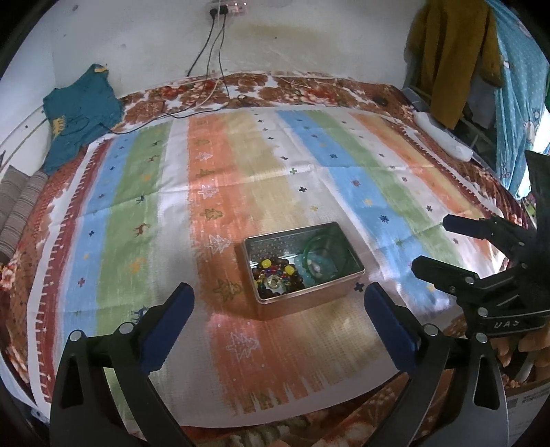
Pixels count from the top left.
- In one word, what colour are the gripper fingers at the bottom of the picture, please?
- Black
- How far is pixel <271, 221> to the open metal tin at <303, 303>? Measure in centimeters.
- about 16.8 centimeters
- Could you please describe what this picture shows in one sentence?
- A wrist or hand-held camera with black gripper fingers looks down at a rectangular container holding small items, set on a striped, star-patterned cloth in a room.
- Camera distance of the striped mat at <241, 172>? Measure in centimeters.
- about 45.2 centimeters
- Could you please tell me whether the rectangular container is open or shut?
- The container is open, with its contents visible from above.
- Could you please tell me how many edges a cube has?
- Twelve edges
